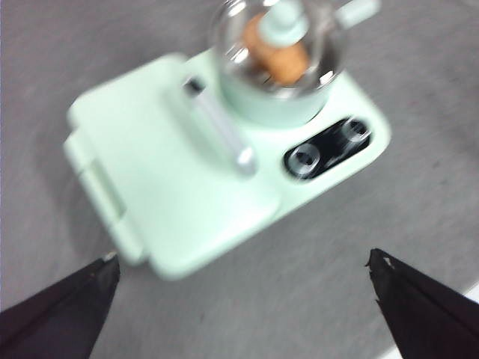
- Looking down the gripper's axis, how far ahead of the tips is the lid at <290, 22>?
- 28 cm
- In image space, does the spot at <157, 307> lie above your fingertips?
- no
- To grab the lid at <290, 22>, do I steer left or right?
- right
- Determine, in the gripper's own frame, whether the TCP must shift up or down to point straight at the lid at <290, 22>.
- up
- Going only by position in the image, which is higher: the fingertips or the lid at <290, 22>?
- the lid at <290, 22>
